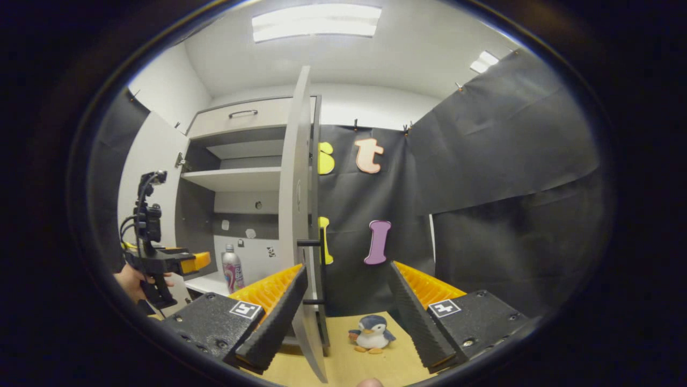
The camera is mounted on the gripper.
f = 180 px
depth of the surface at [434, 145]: 82 cm
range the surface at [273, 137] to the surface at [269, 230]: 41 cm
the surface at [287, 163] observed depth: 19 cm
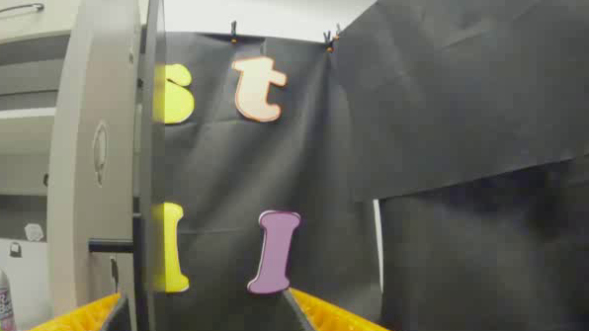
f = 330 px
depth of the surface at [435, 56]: 71 cm
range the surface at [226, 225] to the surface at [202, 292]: 24 cm
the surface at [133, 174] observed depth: 38 cm
